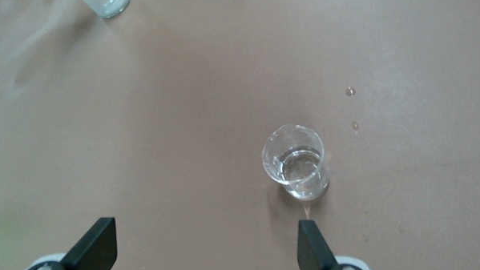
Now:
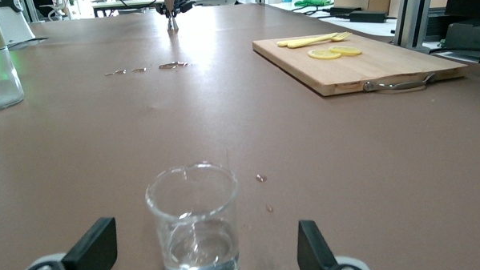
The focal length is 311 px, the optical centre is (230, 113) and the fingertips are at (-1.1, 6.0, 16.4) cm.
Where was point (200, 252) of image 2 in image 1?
[302, 169]
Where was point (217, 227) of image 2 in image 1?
[311, 153]
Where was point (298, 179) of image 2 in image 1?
[385, 90]
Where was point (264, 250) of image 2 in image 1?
[348, 165]
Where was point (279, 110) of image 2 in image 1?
out of view
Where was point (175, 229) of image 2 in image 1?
[283, 159]
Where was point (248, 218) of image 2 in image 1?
[337, 135]
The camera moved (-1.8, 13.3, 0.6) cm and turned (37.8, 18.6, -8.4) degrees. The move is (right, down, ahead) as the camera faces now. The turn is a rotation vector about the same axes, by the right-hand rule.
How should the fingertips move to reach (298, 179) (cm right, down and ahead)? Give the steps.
Match in image 1: (385, 90)
Lens distortion: small
Without the rotation = (385, 90) rotated by (-37.8, -18.6, 8.4) degrees = (274, 330)
Shift in y = 330 - 179 = 151 px
Pixels from centre = 330 - 113 = 217 px
Depth = (focal length * move down - pixels from centre * move ahead) / shift = (311 * 13.3 - 217 * 0.6) / 151 = (4136.3 - 130.2) / 151 = 4006.1 / 151 = 26.5 cm
Right of the camera = (x - centre x) * depth / focal length = (298 - 230) * 26.5 / 311 = 5.8 cm
Down from the camera = (y - centre y) * depth / focal length = (179 - 113) * 26.5 / 311 = 5.6 cm
Offset = (right, down, depth) - fingertips = (5.8, 5.6, 26.5) - (-1.1, 6.0, 16.4) = (6.9, -0.4, 10.1) cm
Between the fingers? no
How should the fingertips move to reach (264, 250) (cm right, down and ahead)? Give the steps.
Match in image 1: (348, 165)
Lens distortion: small
Without the rotation = (348, 165) rotated by (-37.8, -18.6, 8.4) degrees = (234, 451)
Shift in y = 451 - 250 = 201 px
Pixels from centre = 451 - 113 = 338 px
Depth = (focal length * move down - pixels from centre * move ahead) / shift = (311 * 13.3 - 338 * 0.6) / 201 = (4136.3 - 202.8) / 201 = 3933.5 / 201 = 19.6 cm
Right of the camera = (x - centre x) * depth / focal length = (264 - 230) * 19.6 / 311 = 2.1 cm
Down from the camera = (y - centre y) * depth / focal length = (250 - 113) * 19.6 / 311 = 8.6 cm
Offset = (right, down, depth) - fingertips = (2.1, 8.6, 19.6) - (-1.1, 6.0, 16.4) = (3.2, 2.6, 3.2) cm
Between the fingers? no
